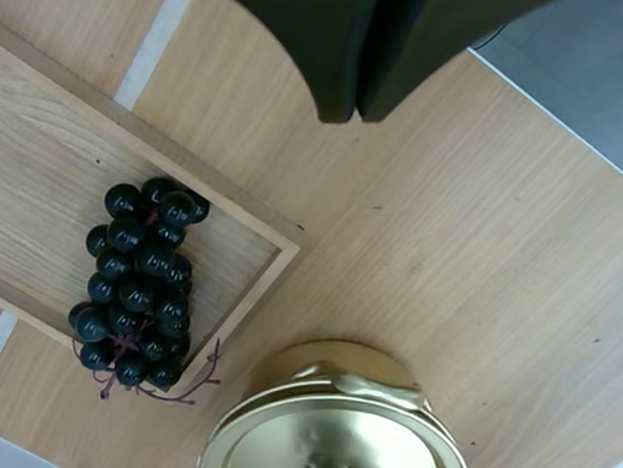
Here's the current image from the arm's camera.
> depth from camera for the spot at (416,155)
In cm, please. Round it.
33 cm
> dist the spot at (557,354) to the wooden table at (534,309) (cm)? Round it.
4 cm
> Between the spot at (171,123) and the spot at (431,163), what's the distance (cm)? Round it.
16 cm
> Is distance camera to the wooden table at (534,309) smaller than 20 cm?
no
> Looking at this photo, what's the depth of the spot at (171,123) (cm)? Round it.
33 cm
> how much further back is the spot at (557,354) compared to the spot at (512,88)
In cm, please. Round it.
7 cm
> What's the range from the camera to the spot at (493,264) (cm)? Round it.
36 cm
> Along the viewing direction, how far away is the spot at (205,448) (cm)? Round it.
34 cm
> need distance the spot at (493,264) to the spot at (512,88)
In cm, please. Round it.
11 cm
